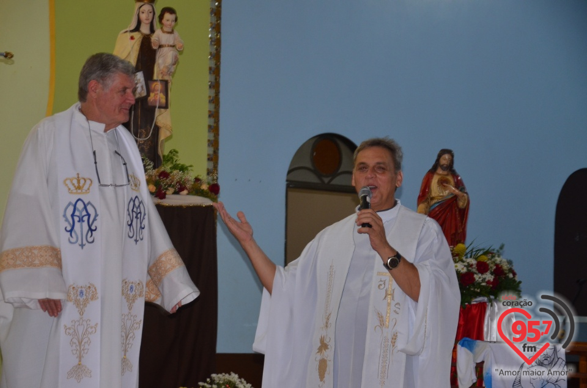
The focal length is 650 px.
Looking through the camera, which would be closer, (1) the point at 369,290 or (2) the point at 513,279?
(1) the point at 369,290

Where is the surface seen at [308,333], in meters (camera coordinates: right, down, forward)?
(0.09, 0.87, 4.04)

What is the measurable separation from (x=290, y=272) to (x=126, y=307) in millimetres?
1029

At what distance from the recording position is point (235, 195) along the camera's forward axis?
321 inches

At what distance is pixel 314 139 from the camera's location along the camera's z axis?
8883 mm

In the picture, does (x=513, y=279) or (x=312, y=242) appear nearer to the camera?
(x=312, y=242)

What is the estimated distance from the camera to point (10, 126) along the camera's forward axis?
278 inches

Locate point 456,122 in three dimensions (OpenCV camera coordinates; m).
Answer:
(2.45, -1.08, 9.78)

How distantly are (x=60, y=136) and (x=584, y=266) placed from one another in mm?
8913

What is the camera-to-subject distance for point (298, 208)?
8875mm

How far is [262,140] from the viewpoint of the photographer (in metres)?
8.38

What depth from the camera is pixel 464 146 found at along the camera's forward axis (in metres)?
9.82

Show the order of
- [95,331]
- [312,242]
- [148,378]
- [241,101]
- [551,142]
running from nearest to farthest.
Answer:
[95,331] → [312,242] → [148,378] → [241,101] → [551,142]

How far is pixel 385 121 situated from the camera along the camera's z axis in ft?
30.5

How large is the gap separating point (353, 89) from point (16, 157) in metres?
4.47

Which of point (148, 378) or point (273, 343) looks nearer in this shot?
point (273, 343)

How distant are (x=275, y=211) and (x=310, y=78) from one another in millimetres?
1896

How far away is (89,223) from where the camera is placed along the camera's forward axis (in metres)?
3.66

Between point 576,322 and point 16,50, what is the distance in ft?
28.0

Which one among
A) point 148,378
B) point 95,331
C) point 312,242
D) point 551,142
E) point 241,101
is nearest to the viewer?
point 95,331

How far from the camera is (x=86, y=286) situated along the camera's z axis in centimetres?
357

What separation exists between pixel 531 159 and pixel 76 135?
815 cm

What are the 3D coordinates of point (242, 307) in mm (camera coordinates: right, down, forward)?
(-633, 1409, 8055)
